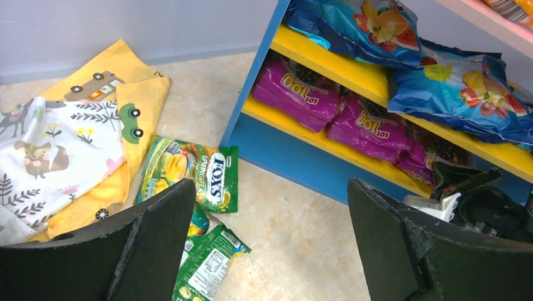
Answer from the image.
Question: Which side of the patterned cloth at column 61, row 150 is the green candy bag at column 180, row 159 on in the image, left or right?
Answer: right

Question: To back the gripper away from the purple candy bag at column 373, row 133 along the image's horizontal axis, should it move left or right?
Answer: left

